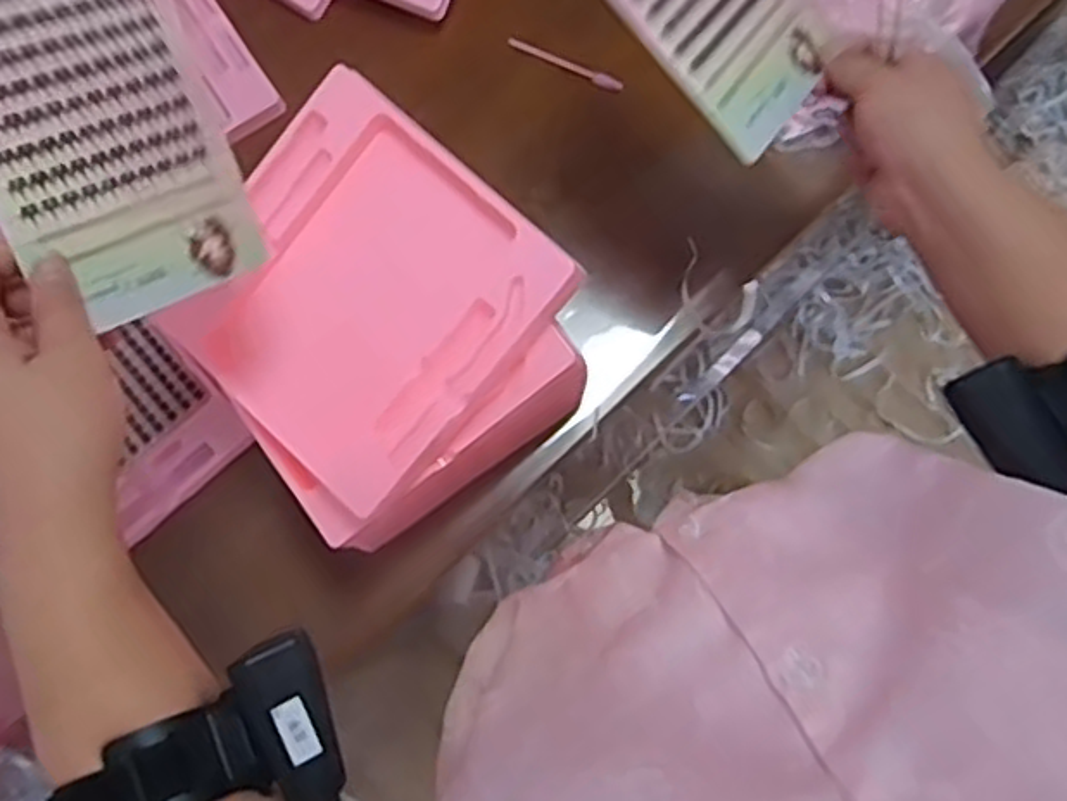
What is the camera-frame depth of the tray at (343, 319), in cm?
56.7
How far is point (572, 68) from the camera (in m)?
0.756
